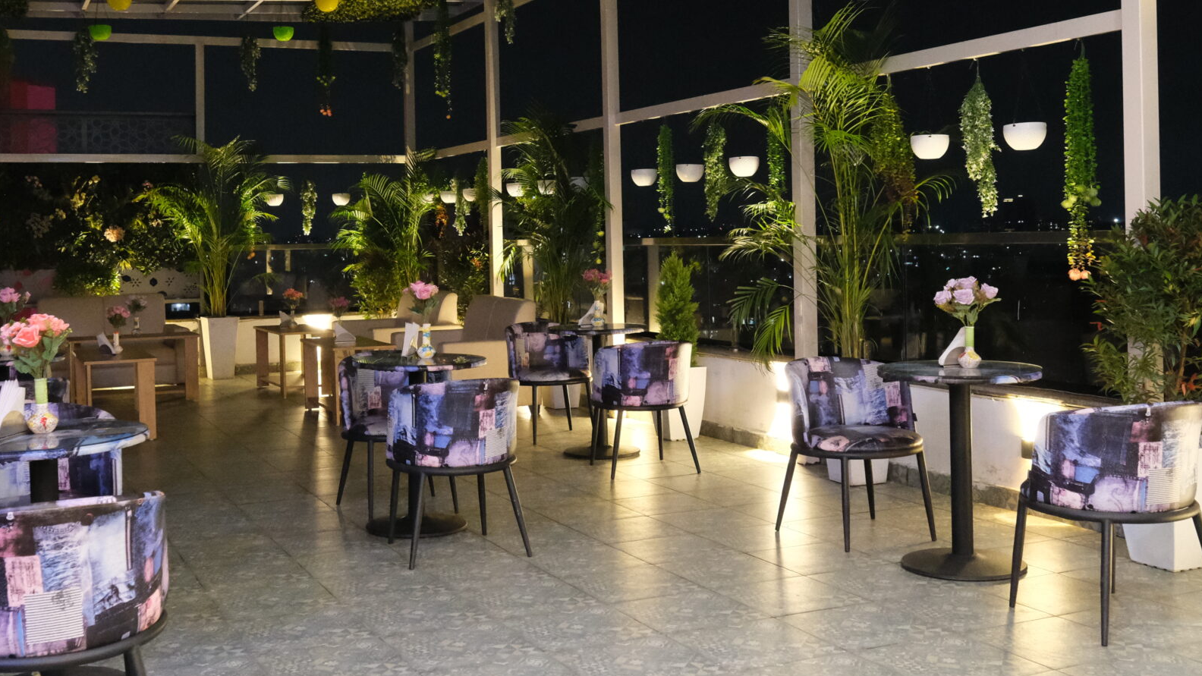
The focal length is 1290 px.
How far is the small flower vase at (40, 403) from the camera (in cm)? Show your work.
Opposite edges: (36, 377), (46, 433)
Physical span ≈ 15.5 cm
Span in pixels = sqrt((46 - 36)^2 + (433 - 377)^2) = 57 px
Depth = focal length * physical span / span in pixels = 1290 * 15.5 / 57 = 350.8 cm
